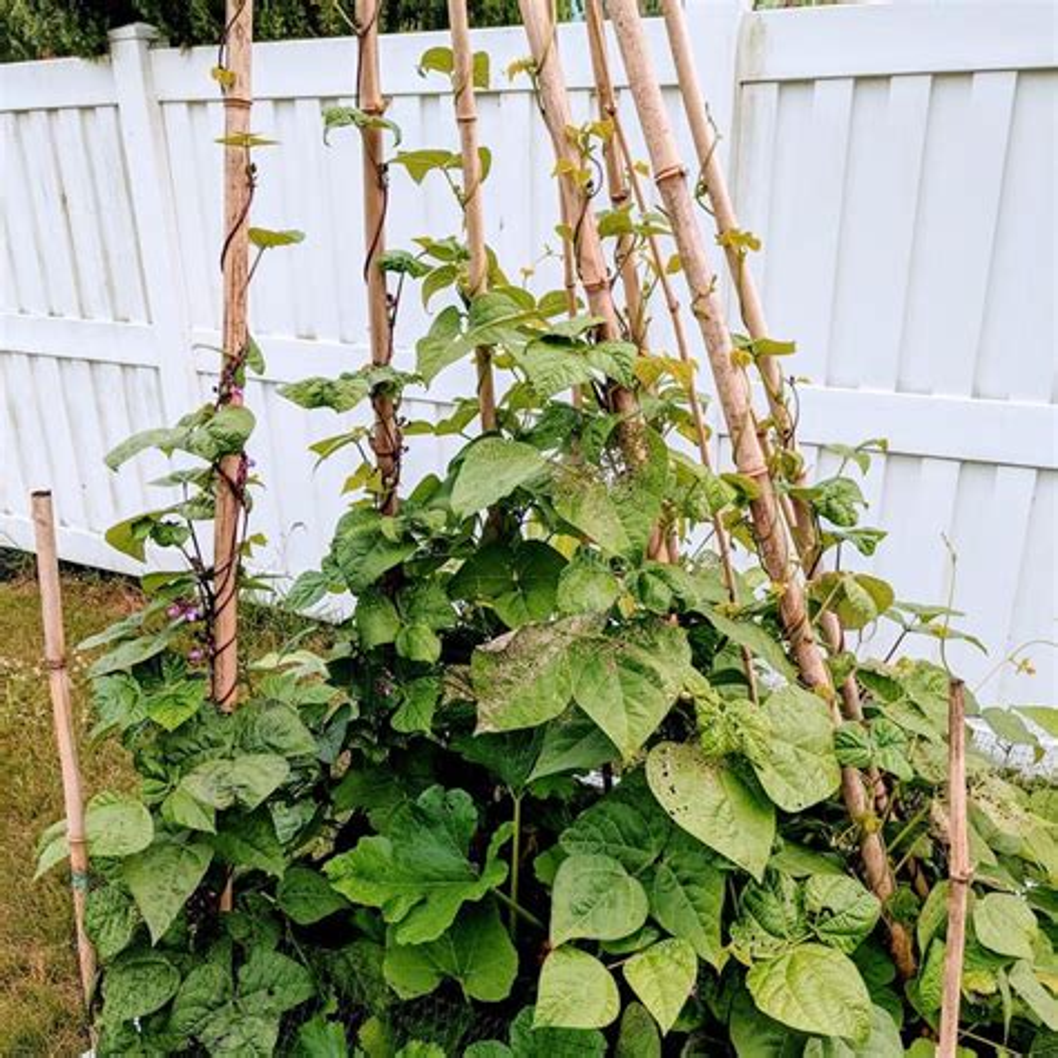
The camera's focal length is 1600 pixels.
[INFO] point (1021,313) → the tall bamboo cane seen at (63,724) length: 1.69 m.
[INFO] the tall bamboo cane seen at (63,724) distance to camera: 1.94 m.
[INFO] 3D dist point (976,235) to point (887,166): 0.19 m.
[INFO] depth of point (900,65): 2.64 m.
[INFO] point (976,235) z-depth: 2.69 m.
